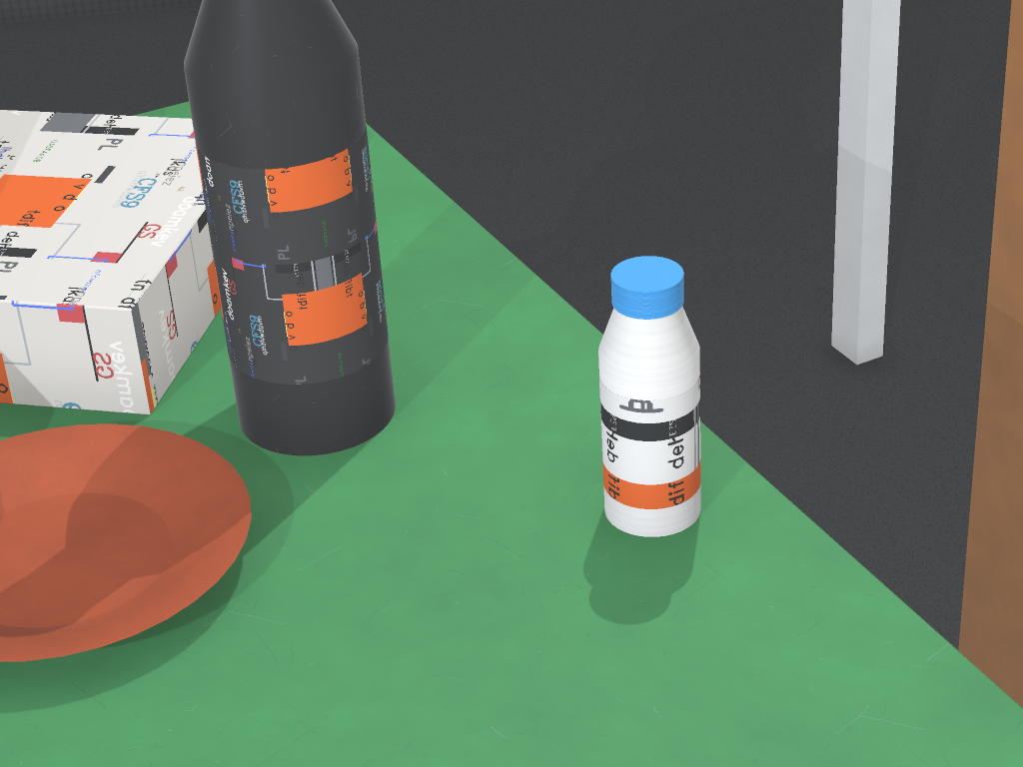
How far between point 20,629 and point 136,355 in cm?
17.2

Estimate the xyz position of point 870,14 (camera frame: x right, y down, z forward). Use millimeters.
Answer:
(422, -433, 2373)

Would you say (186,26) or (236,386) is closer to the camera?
(236,386)

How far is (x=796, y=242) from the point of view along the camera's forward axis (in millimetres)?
2926

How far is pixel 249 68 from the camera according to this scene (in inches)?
33.34

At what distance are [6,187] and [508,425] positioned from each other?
312 mm

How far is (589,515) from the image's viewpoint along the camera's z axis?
0.896m

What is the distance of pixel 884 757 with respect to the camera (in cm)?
75.8

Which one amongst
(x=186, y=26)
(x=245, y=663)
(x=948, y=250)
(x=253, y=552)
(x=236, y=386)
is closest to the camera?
(x=245, y=663)

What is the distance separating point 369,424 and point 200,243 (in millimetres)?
152

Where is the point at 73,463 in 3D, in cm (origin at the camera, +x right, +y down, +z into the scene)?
(-20.2, 3.7, 93.4)

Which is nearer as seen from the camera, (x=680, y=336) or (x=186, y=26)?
(x=680, y=336)

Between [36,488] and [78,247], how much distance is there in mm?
142

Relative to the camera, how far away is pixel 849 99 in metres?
2.466

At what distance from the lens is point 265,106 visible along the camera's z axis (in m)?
0.851

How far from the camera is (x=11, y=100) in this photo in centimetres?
350.6

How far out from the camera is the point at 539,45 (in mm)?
3576

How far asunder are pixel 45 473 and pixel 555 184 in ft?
7.341

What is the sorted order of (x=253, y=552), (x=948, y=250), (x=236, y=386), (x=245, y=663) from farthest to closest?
(x=948, y=250), (x=236, y=386), (x=253, y=552), (x=245, y=663)

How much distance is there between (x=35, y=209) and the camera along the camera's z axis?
1045 mm

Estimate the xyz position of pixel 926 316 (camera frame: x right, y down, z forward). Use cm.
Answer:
(56.1, -9.1, 273.3)

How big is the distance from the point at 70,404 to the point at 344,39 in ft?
0.814

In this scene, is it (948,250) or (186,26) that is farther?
(186,26)
